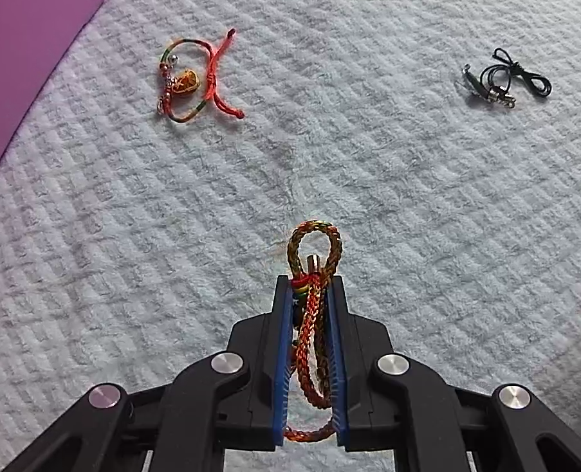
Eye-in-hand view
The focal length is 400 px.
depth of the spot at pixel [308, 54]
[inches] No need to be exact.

approximately 10in

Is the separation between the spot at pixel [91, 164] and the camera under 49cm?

yes

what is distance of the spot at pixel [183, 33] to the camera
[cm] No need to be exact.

approximately 27cm

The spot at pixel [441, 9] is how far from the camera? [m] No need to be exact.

approximately 0.28m

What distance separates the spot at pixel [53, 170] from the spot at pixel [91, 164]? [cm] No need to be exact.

approximately 3cm

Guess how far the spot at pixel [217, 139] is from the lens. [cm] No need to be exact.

approximately 24cm

